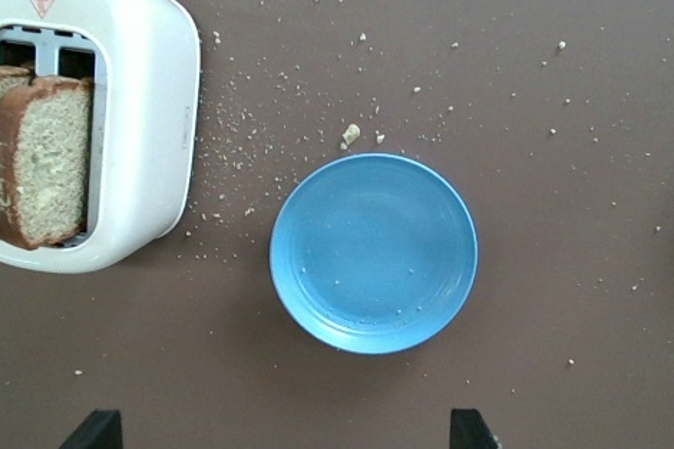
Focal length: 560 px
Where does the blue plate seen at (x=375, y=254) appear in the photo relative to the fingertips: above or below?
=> above
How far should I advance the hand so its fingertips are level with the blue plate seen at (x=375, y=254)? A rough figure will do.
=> about 39 centimeters
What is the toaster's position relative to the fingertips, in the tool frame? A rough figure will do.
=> 12 centimeters to the left, 11 centimeters up, 24 centimeters forward
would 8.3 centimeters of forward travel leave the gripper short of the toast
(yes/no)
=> yes
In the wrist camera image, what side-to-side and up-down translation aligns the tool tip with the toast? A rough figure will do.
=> 17 centimeters to the left, 8 centimeters up
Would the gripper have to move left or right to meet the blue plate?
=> right
